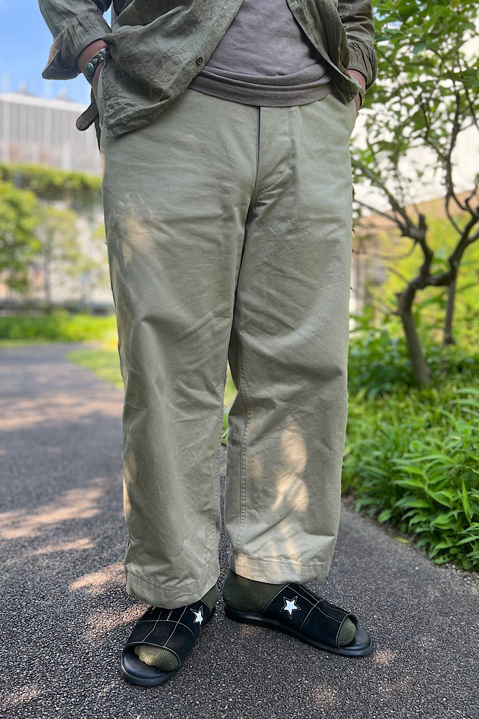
### What depth does the camera see the black suede sandal at (306, 621) at? A rough figure will do. Answer in a sentence.
The black suede sandal at (306, 621) is at a depth of 1.4 m.

### In three-dimensional space, how far apart are the jacket cuff at (74, 44) and the olive green wide-leg trousers at (241, 302)? A rough figure will do. Answer in a sentence.
In the real scene, the jacket cuff at (74, 44) and the olive green wide-leg trousers at (241, 302) are separated by 0.5 m, point to point.

### Need depth of the jacket cuff at (74, 44) from the camera. A rough figure will do. Answer in a sentence.
The jacket cuff at (74, 44) is at a depth of 1.3 m.

### What's the depth of the olive green wide-leg trousers in this frame? A rough figure will do. Answer in a sentence.
The distance between the lens and the olive green wide-leg trousers is 1.4 m.

